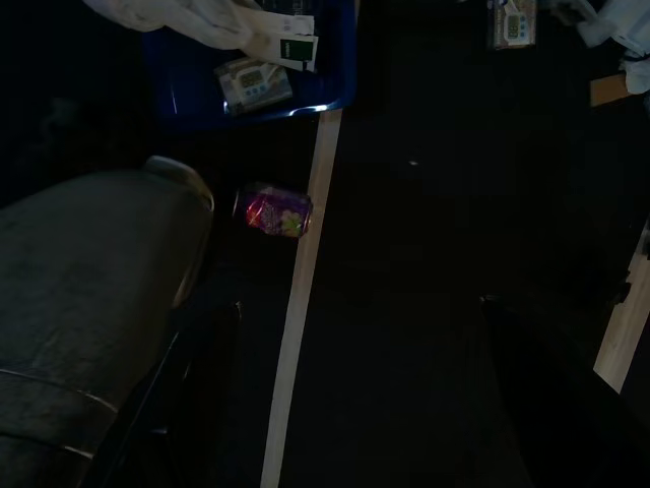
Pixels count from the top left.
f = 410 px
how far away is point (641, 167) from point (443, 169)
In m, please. My estimate is 0.334 m.
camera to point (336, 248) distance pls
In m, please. About 0.621 m from the camera.
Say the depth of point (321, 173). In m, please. Around 0.595 m.
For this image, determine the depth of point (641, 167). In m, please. Close to 0.649 m.
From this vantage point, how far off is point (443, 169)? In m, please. 0.612 m from the camera.
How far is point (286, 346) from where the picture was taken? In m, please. It's roughly 0.648 m from the lens.
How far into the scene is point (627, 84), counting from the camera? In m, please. I'd estimate 0.611 m.
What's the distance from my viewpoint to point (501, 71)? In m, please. It's 0.592 m away.
